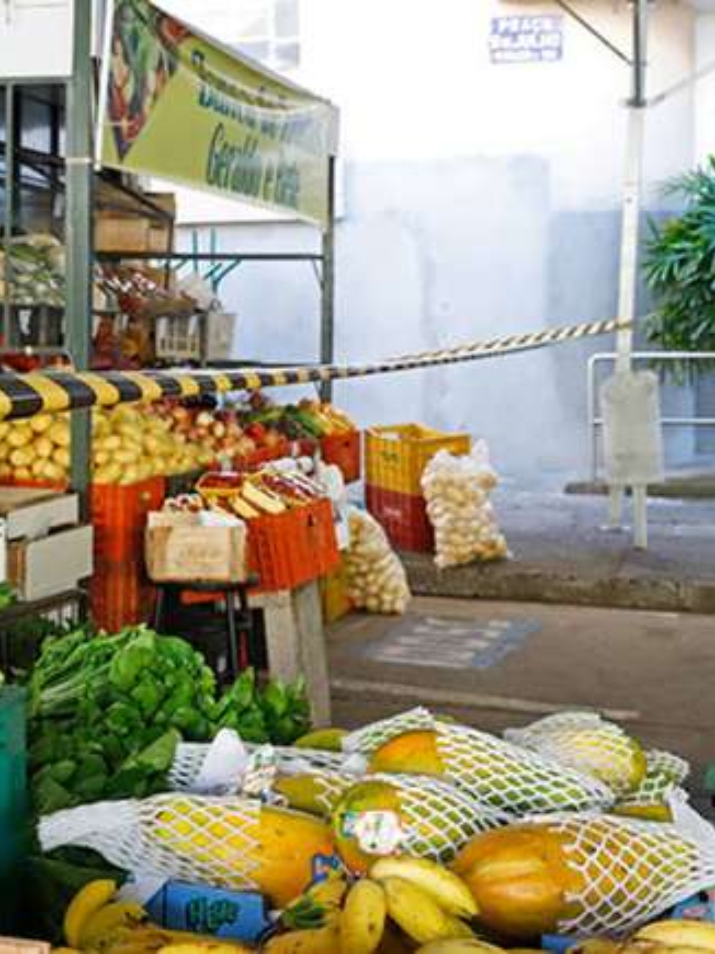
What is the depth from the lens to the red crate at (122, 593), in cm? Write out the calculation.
Edges: (119, 563), (119, 630)
True span across the view: about 26.5 cm
Span in the image = 630 - 563 = 67 px
Focal length: about 1610 px
Depth = focal length * true span / span in the image = 1610 * 26.5 / 67 = 636.8 cm
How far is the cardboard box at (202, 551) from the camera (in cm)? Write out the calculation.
Edges: (143, 546), (247, 545)
True span across the view: about 39.1 cm
Span in the image = sqrt((247 - 143)^2 + (546 - 545)^2) = 104 px
Depth = focal length * true span / span in the image = 1610 * 39.1 / 104 = 605.3 cm
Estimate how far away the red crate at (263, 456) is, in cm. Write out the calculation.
Edges: (234, 467), (289, 444)
True span across the view: about 29.5 cm
Span in the image = sqrt((289 - 234)^2 + (467 - 444)^2) = 60 px
Depth = focal length * true span / span in the image = 1610 * 29.5 / 60 = 791.6 cm
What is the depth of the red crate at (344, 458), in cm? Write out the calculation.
Edges: (351, 428), (351, 483)
True span across the view: about 32.2 cm
Span in the image = 483 - 428 = 55 px
Depth = focal length * true span / span in the image = 1610 * 32.2 / 55 = 942.6 cm
